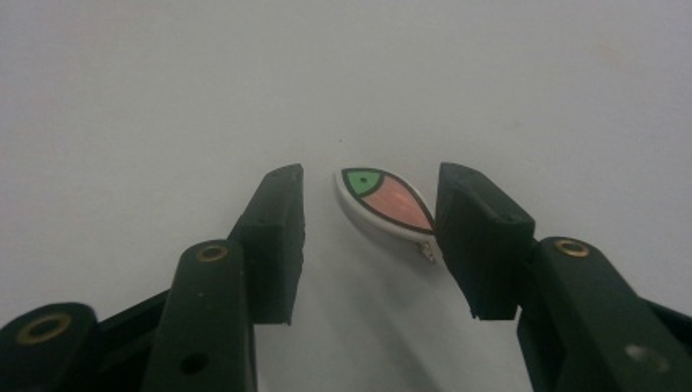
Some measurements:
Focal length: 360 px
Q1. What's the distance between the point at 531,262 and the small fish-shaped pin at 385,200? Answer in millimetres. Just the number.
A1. 59

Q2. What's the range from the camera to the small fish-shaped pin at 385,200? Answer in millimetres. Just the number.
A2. 124

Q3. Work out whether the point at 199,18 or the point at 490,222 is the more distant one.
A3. point at 199,18

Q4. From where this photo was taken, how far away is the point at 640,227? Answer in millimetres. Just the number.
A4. 144

